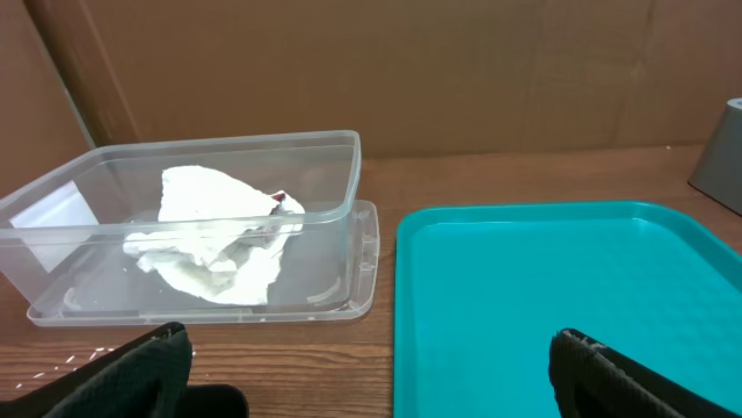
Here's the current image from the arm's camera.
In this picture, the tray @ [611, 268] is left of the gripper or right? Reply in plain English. To bring the tool in line with the tray @ [611, 268], nudge it right.
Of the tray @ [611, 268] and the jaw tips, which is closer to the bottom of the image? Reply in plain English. The jaw tips are closer to the bottom edge than the tray @ [611, 268].
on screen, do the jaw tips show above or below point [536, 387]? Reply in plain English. In the picture, the jaw tips are above point [536, 387].
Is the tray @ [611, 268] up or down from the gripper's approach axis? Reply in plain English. For pointing at the tray @ [611, 268], the required vertical shift in the gripper frame is down.
